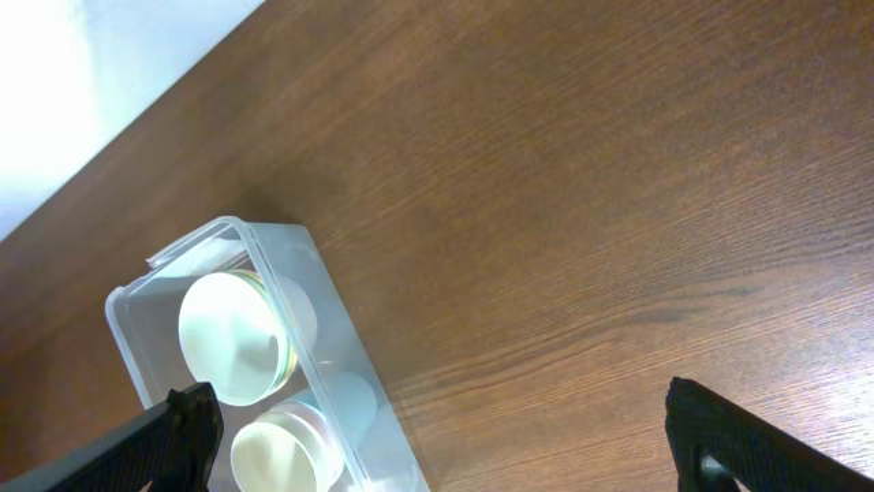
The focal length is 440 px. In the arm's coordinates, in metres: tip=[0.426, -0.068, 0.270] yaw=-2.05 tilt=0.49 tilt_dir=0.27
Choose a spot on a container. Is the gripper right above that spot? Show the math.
Container: at (268, 250)
Where the gripper would land: (554, 265)
Offset right in the picture: about -0.217 m
Offset up in the picture: about 0.010 m
Picture right, in the arm's axes = (cos(yaw), sin(yaw)) = (cos(-2.05), sin(-2.05)) = (-0.461, -0.887)
Picture up, in the arm's axes = (-sin(yaw), cos(yaw)) = (0.887, -0.461)
Move = offset right * picture right + offset up * picture up = -0.217 * (-0.461, -0.887) + 0.010 * (0.887, -0.461) = (0.109, 0.188) m
New position = tip + move = (0.426, -0.068) + (0.109, 0.188) = (0.535, 0.120) m
Distance to move = sqrt(0.109^2 + 0.188^2) = 0.217 m
Lined up (within 0.02 m)? 0.217 >= 0.02, so no
